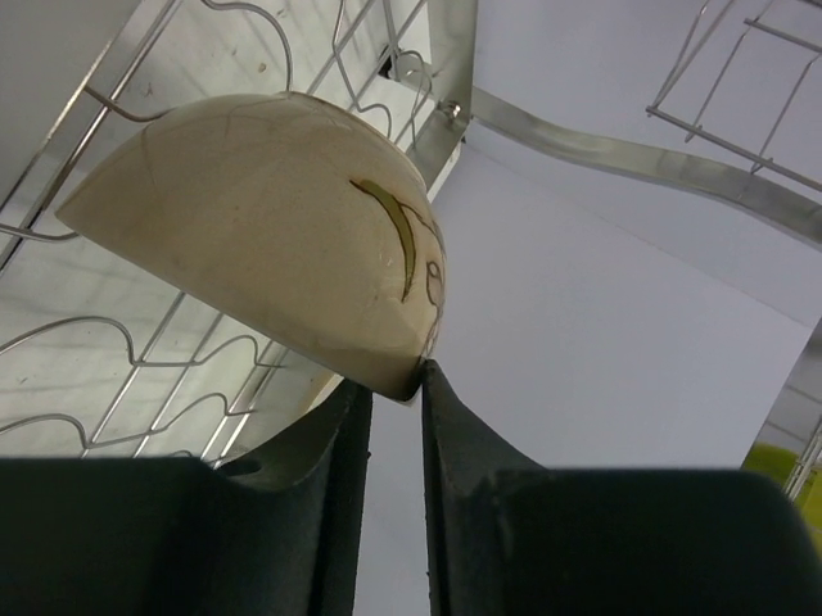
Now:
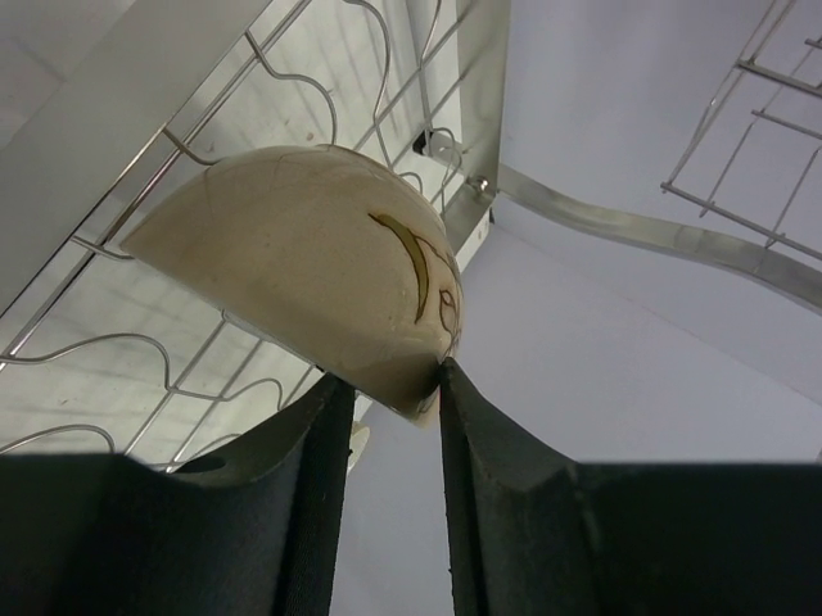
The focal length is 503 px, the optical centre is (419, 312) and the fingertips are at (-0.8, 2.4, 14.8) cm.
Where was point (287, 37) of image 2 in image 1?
out of view
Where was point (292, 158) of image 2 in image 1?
[245, 111]
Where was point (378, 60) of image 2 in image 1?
out of view
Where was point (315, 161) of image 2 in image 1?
[273, 112]
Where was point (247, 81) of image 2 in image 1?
[182, 9]
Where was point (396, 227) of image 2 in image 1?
[379, 194]
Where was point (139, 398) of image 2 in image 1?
[106, 365]
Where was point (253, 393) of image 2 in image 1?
[228, 350]
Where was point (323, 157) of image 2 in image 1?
[282, 106]
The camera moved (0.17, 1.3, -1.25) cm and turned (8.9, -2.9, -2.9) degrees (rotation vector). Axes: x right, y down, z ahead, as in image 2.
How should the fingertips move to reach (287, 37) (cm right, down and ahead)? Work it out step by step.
Match in image 1: out of view, so can't triangulate
Depth by eye: about 22.6 cm
Right of the camera: about -6.0 cm
Down from the camera: about -12.5 cm
Offset = (right, down, depth) - fingertips = (-6.0, -12.5, 22.6) - (-0.8, 2.4, 14.8) = (-5.2, -14.9, 7.8) cm
If I closed now, would that point be between the fingertips? no
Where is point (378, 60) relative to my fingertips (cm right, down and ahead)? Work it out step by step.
Match in image 1: out of view, so can't triangulate
Depth by eye: about 29.5 cm
Right of the camera = (x - centre x) * depth / focal length = (378 - 419) * 29.5 / 503 = -2.4 cm
Down from the camera = (y - centre y) * depth / focal length = (60 - 312) * 29.5 / 503 = -14.8 cm
Offset = (right, down, depth) - fingertips = (-2.4, -14.8, 29.5) - (-0.8, 2.4, 14.8) = (-1.6, -17.2, 14.7) cm
If I closed now, would that point be between the fingertips? no
